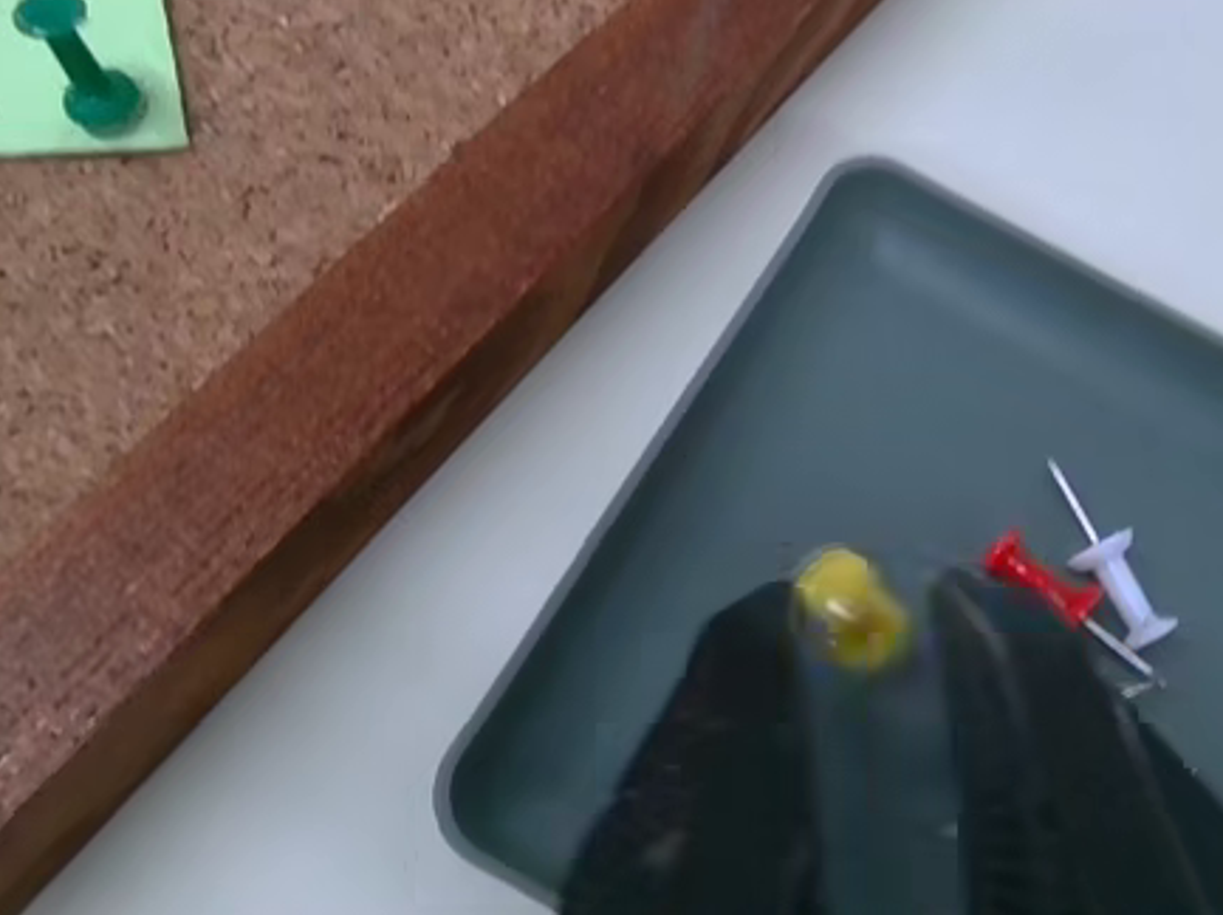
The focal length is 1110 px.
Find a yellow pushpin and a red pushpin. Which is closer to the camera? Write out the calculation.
Yellow pushpin: pixel (848, 617), depth ≈ 10.5 cm
Red pushpin: pixel (1012, 554), depth ≈ 12.7 cm
Compare the depths: 10.5 < 12.7
Answer: yellow pushpin
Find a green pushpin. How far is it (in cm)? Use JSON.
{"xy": [103, 100], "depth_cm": 11.7}
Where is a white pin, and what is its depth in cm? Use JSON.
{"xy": [1105, 560], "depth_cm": 12.9}
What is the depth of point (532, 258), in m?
0.118
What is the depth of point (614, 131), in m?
0.126
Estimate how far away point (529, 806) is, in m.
0.109
